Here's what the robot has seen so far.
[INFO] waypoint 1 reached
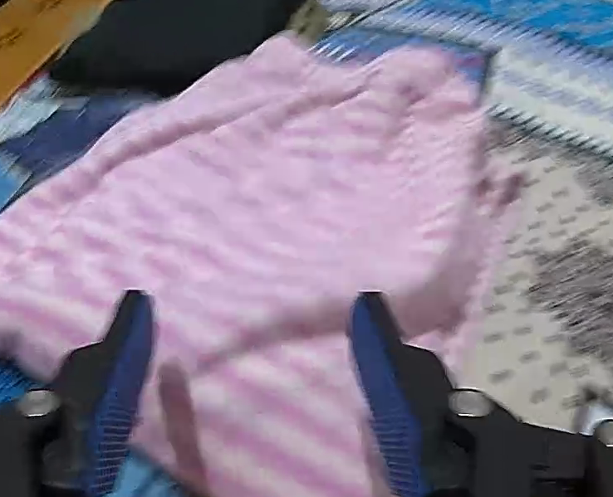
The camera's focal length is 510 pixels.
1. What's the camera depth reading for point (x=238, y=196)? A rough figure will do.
25 cm
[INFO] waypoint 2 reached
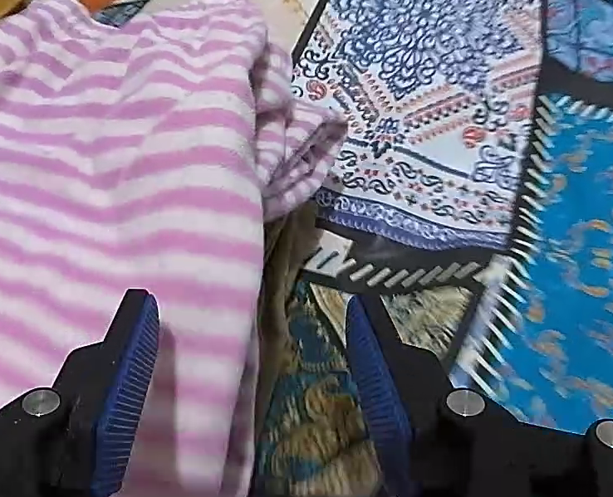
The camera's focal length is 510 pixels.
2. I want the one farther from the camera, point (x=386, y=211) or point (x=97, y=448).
point (x=386, y=211)
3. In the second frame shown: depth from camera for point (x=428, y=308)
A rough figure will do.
23 cm
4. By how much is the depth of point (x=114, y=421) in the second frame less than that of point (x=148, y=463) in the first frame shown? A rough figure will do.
9 cm
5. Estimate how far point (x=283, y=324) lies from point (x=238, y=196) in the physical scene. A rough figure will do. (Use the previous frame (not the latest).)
9 cm
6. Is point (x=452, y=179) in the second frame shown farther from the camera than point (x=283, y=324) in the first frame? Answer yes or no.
yes
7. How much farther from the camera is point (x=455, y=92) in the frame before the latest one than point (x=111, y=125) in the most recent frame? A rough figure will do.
10 cm
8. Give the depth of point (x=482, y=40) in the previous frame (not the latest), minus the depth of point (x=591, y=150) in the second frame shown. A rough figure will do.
11 cm
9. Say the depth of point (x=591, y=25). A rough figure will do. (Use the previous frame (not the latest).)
41 cm
